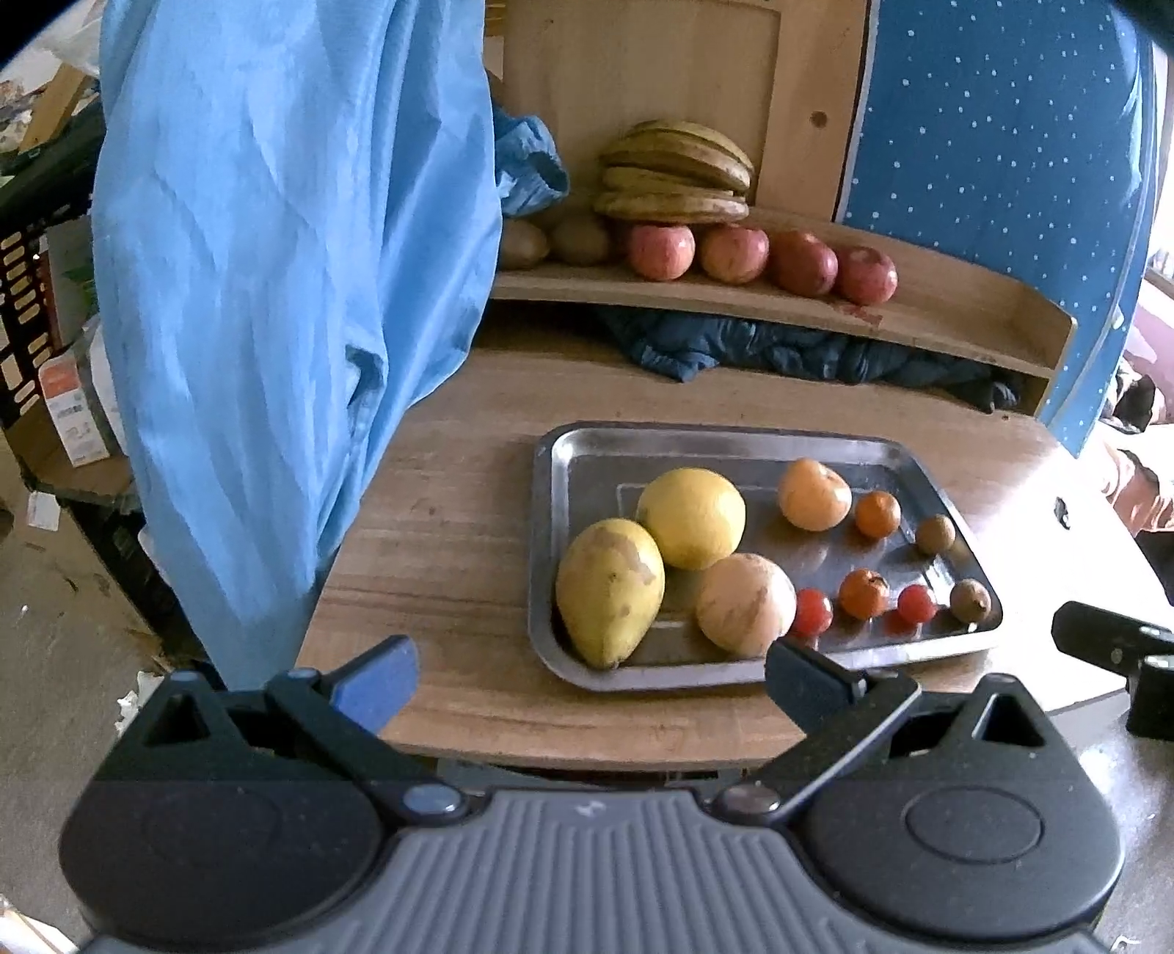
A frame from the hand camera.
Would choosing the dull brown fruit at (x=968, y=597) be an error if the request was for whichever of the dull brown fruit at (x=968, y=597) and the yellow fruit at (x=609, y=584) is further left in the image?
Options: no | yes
yes
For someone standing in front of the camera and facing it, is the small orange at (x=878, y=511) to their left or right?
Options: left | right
left
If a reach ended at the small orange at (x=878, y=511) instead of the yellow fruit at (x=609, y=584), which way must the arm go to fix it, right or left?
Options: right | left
left
